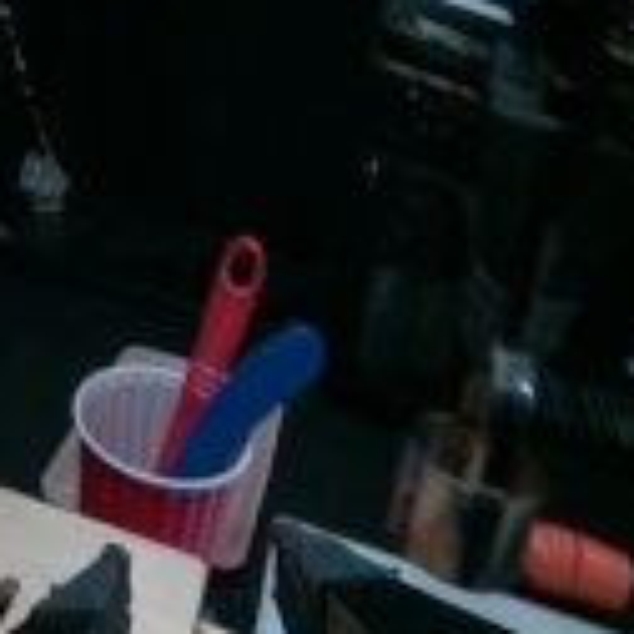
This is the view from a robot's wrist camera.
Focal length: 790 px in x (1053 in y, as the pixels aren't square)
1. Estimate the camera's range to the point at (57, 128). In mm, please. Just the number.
854
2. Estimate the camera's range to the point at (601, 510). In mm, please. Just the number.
675
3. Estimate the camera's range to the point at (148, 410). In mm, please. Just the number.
442
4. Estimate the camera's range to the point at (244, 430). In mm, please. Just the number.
408
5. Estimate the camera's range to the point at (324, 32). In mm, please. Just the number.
822
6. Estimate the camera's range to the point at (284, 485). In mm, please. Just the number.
582
